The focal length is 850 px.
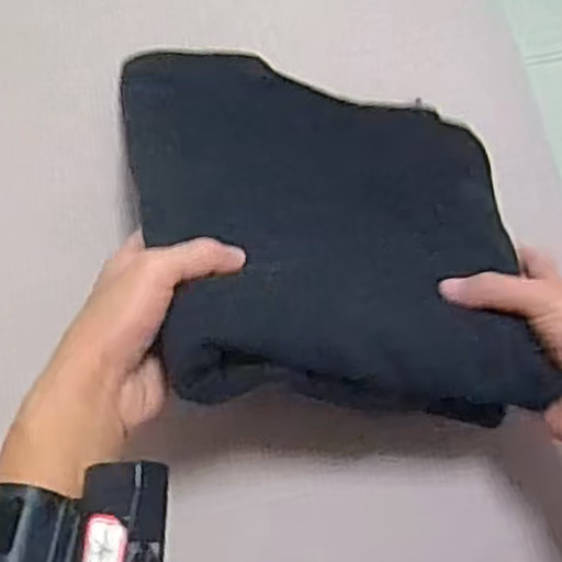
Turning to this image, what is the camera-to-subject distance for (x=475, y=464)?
1.728 feet

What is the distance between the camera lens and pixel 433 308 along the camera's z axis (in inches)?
18.58

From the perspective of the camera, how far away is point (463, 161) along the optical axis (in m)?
0.56

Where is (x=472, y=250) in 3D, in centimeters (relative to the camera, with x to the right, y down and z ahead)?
(11.3, -2.0, 51.4)

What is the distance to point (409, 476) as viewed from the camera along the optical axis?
20.78 inches

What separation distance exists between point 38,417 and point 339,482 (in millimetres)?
208

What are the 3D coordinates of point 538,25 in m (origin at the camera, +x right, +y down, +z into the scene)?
(0.384, -0.385, 1.266)

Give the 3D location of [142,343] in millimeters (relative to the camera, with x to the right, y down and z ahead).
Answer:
(-67, 29, 413)

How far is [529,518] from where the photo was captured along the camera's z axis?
526mm

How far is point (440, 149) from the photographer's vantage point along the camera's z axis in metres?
0.56

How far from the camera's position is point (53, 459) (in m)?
0.38

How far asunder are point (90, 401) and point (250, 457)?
0.499 ft

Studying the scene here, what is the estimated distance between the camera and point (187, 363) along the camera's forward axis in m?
0.41

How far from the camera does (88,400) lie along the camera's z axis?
397mm
